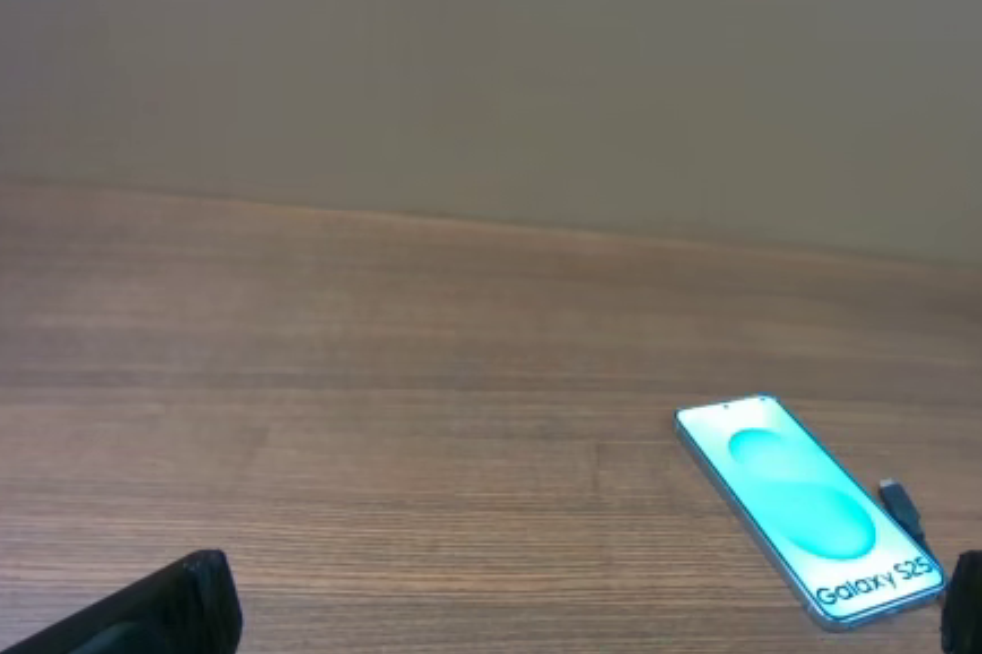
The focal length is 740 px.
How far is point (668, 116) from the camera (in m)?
0.586
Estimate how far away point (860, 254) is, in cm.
67.2
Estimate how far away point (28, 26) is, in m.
0.500
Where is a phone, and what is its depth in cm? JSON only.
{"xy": [858, 569], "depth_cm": 32.5}
